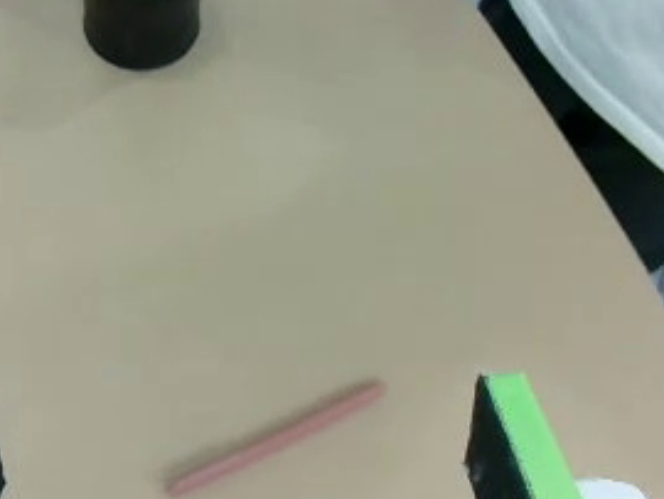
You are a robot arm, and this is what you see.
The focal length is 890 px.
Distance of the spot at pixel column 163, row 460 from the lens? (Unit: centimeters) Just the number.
49.9
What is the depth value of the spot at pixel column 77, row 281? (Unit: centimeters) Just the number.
52.5
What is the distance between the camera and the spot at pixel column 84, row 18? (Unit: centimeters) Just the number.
56.9
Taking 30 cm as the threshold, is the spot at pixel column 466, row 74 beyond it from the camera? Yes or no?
Yes
